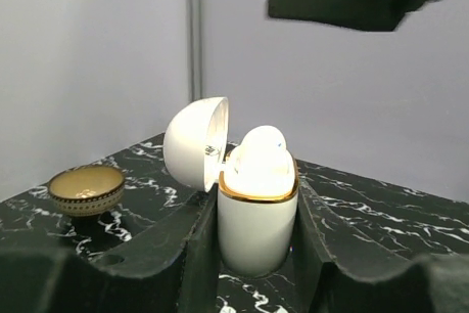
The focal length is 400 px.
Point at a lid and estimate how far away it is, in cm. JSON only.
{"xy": [196, 133], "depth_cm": 11.6}
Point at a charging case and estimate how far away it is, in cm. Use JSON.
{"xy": [255, 220], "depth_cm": 10.4}
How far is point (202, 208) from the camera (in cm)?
11.2
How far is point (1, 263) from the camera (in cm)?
3.3
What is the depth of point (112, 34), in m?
0.777
